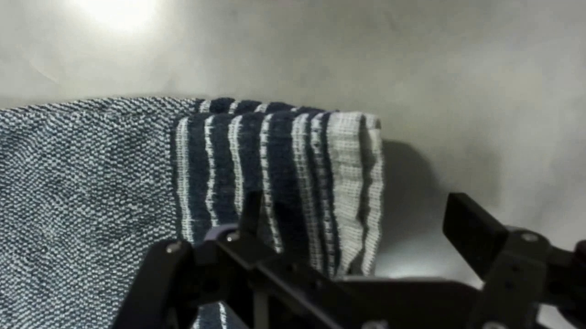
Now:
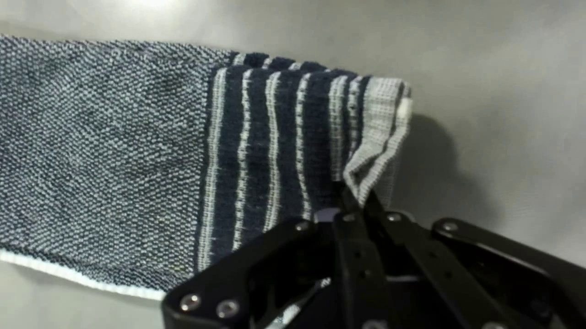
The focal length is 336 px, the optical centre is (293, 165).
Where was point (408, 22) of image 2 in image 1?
[378, 53]
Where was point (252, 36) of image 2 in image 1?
[224, 80]
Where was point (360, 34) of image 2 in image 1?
[331, 70]
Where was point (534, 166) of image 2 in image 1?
[522, 186]
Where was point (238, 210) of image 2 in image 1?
hidden
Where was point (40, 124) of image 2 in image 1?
[10, 197]
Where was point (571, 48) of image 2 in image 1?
[544, 63]
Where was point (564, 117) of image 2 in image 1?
[546, 133]
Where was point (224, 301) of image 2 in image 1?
on the gripper
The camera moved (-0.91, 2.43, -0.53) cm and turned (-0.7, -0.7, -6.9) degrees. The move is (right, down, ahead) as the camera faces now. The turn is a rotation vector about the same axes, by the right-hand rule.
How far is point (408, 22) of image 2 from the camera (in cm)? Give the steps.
Match in image 1: (378, 53)
Lens distortion: small
Without the rotation = (378, 53) rotated by (0.7, 0.7, 6.9) degrees = (396, 59)
Parallax in y = 59 - 22 = 37 px
Pixels from centre = 59 - 165 = -106 px
Depth = (focal length × move down - pixels from centre × move ahead) / parallax = (336 × 2.43 - (-106) × (-0.53)) / 37 = (816.48 - 56.18) / 37 = 760.3 / 37 = 20.5 cm
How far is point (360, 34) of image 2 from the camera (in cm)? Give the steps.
Match in image 1: (331, 70)
Lens distortion: small
Without the rotation = (331, 70) rotated by (0.7, 0.7, 6.9) degrees = (347, 71)
Parallax in y = 71 - 34 = 37 px
Pixels from centre = 71 - 165 = -94 px
Depth = (focal length × move down - pixels from centre × move ahead) / parallax = (336 × 2.43 - (-94) × (-0.53)) / 37 = (816.48 - 49.82) / 37 = 766.66 / 37 = 20.7 cm
